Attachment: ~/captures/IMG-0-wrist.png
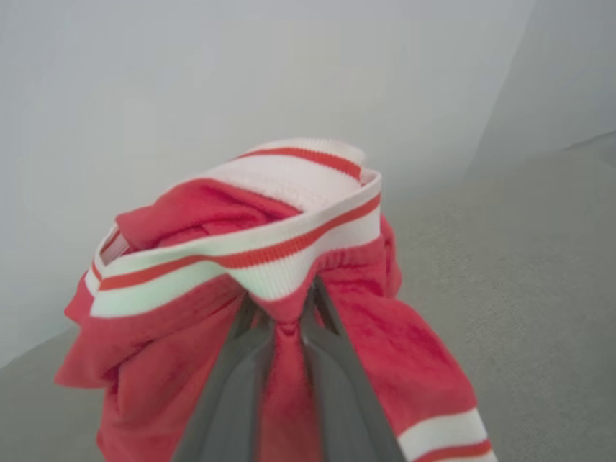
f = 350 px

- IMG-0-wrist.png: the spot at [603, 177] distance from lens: 67.5 centimetres
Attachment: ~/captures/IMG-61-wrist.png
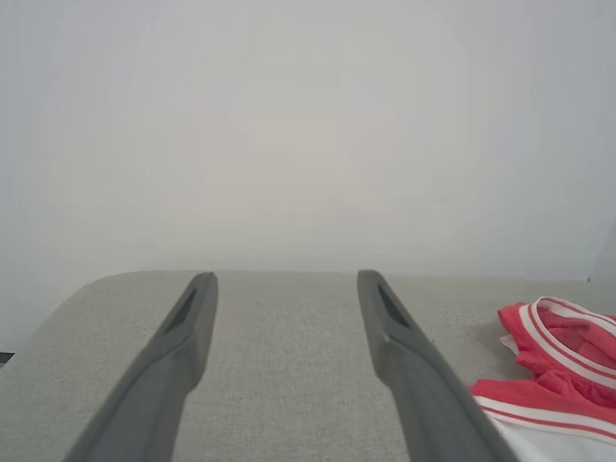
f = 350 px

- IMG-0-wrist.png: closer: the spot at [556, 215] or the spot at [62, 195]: the spot at [62, 195]
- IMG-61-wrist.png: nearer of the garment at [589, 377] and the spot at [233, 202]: the garment at [589, 377]
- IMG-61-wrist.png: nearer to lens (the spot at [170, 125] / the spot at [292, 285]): the spot at [292, 285]
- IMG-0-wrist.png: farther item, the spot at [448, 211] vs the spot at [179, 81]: the spot at [448, 211]
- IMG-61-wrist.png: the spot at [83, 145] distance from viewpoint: 57.8 centimetres
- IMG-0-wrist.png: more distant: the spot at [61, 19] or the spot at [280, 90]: the spot at [280, 90]
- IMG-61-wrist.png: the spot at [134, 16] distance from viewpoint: 49.9 centimetres
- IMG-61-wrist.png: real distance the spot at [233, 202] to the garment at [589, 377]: 53.8 centimetres
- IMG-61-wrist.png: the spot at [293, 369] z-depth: 35.3 centimetres
